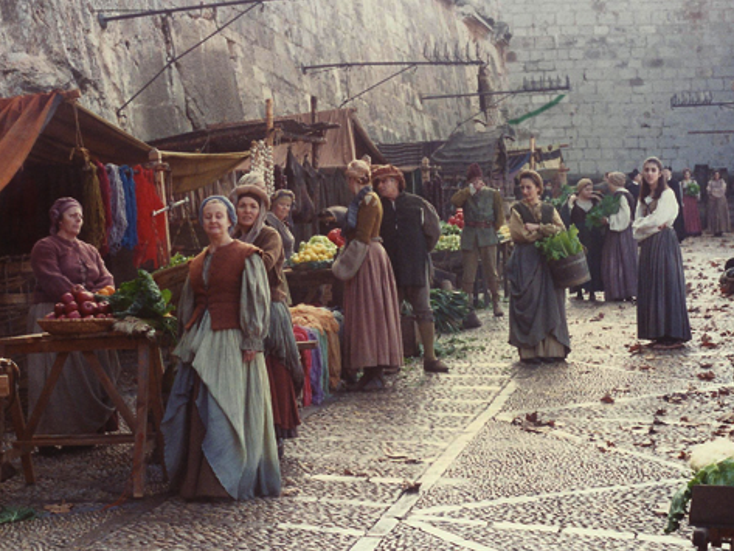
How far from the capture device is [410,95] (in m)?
27.0

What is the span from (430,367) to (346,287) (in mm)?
1252

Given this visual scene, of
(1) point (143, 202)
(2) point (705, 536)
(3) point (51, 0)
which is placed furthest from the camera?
(3) point (51, 0)

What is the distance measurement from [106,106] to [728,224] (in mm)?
24140

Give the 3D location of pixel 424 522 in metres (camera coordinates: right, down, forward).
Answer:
(0.28, 1.21, 5.08)

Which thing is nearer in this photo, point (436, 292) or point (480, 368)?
point (480, 368)

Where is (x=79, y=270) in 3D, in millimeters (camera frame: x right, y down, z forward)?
(-2040, -33, 7261)

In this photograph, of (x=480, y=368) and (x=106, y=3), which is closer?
(x=480, y=368)

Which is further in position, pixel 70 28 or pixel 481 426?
pixel 70 28

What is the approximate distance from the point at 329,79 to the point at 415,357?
11.2 meters

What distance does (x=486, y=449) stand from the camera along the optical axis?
6.60 meters

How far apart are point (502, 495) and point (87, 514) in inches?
86.9

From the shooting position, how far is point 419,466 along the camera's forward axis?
623cm

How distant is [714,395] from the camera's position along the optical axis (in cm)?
806

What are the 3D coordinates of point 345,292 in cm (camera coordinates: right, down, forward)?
(-20, 15, 927)

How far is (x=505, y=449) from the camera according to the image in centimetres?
657

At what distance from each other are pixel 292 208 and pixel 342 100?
9.59 m

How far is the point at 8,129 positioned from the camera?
7.30 meters

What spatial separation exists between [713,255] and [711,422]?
54.2ft

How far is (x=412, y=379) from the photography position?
954 centimetres

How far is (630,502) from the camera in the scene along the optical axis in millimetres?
5297

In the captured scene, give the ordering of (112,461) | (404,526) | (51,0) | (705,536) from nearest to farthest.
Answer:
(705,536), (404,526), (112,461), (51,0)

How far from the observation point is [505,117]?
36.8 meters
